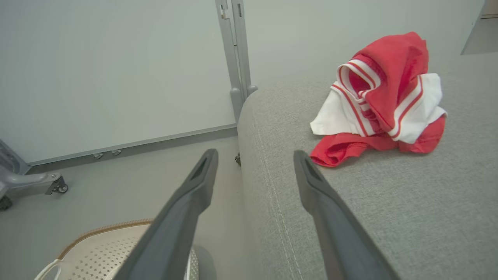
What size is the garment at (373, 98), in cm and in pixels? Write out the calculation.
Physical span ≈ 12.6 cm
Edge pixels: (366, 47), (381, 150)
Span in pixels = sqrt((381 - 366)^2 + (150 - 47)^2) = 104 px
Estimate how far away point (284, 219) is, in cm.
21.6
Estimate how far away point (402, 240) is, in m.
0.162
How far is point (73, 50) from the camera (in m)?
0.567
